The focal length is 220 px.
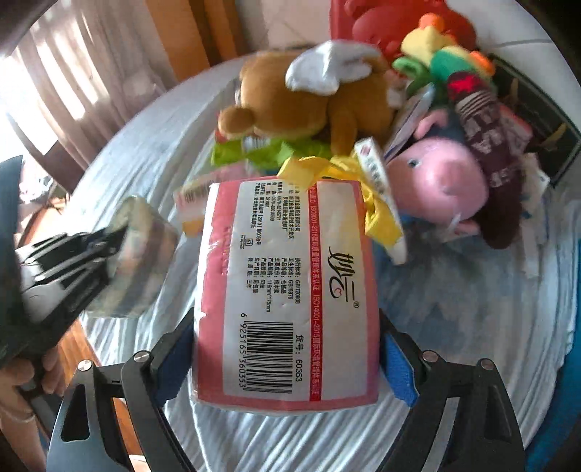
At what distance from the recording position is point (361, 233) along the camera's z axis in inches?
3.97

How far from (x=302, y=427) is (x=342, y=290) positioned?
143 mm

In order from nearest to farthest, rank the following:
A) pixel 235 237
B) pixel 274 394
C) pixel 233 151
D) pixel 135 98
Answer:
pixel 274 394 < pixel 235 237 < pixel 233 151 < pixel 135 98

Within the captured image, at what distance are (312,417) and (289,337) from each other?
124 millimetres

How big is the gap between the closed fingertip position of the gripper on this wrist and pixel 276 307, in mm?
43

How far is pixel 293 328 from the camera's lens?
8.6 cm

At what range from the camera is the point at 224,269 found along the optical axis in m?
0.095

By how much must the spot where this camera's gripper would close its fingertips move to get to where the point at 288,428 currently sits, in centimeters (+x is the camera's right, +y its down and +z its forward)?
(0.1, 11.6, 1.4)

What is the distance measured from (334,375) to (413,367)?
32 mm

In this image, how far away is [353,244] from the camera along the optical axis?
0.099 meters

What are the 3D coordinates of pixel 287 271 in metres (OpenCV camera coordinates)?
(0.000, 0.010, 0.094)

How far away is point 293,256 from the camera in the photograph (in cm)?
9.6

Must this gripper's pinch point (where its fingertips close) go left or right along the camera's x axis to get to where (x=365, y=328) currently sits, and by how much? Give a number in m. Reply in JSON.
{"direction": "right", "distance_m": 0.032}

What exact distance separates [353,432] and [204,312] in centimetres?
16.3

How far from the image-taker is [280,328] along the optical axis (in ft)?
0.281

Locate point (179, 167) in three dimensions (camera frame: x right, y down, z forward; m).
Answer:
(-0.156, -0.116, 0.286)

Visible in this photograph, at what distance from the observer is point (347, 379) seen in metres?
0.078

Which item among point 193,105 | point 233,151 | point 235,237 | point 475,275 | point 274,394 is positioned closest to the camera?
point 274,394

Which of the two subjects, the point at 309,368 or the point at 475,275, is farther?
the point at 475,275

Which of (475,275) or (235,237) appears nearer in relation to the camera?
(235,237)

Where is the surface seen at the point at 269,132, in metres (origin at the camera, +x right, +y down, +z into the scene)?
(-0.018, -0.123, 0.217)

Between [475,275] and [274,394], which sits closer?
[274,394]

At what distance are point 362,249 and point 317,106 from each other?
178 millimetres

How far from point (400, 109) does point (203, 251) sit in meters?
0.238

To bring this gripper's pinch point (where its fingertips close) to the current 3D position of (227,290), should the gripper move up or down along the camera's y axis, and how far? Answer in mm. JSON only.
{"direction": "up", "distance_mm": 18}

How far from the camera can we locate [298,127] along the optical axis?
0.697 feet

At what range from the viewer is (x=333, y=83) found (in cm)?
17.0
